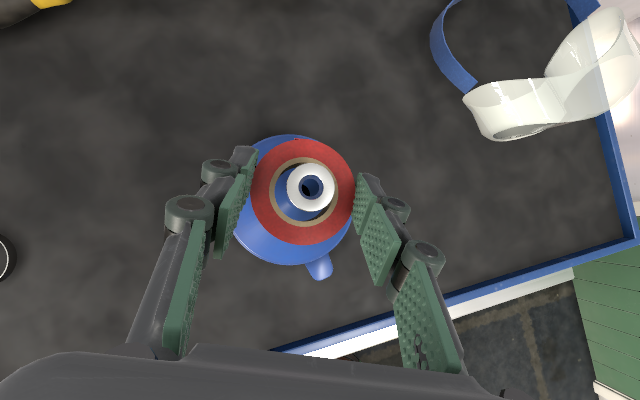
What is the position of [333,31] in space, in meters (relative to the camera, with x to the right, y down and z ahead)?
(0.013, -0.159, 0.292)

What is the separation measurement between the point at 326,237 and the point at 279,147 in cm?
5.9

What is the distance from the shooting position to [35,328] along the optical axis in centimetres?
23.9

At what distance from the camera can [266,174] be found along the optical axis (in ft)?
0.581

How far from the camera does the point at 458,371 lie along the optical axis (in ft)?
0.250

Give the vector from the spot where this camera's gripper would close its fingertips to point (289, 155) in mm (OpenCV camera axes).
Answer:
(-10, -22, 10)

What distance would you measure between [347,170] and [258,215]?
0.059 meters

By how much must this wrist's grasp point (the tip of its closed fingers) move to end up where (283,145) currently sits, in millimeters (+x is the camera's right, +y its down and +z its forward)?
(-13, -28, 9)

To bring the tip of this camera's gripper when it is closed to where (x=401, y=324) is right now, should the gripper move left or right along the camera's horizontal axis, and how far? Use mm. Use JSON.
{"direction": "right", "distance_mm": 37}

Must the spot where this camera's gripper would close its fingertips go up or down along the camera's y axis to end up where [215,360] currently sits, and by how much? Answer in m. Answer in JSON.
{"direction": "down", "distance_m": 0.028}

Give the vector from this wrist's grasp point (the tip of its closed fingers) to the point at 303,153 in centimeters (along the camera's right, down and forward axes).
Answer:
(-0.2, -2.4, 1.1)

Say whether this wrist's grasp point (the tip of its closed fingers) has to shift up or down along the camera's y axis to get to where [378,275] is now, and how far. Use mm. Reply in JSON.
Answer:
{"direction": "down", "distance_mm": 36}

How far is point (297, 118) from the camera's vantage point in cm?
28.2

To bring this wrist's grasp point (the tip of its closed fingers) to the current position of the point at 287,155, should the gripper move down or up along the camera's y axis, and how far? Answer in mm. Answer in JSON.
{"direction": "up", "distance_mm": 22}

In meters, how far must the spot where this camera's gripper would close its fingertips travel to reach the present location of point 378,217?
0.045

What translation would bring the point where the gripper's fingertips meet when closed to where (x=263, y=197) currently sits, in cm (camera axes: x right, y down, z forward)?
(-2.4, 0.2, 0.6)

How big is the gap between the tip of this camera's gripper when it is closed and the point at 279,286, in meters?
0.133

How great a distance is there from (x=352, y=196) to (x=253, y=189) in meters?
0.058

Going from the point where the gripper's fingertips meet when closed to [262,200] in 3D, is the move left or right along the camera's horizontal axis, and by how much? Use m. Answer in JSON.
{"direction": "left", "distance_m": 0.025}

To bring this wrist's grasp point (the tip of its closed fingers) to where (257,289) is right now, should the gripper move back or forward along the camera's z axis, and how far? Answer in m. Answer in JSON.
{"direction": "forward", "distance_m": 0.099}
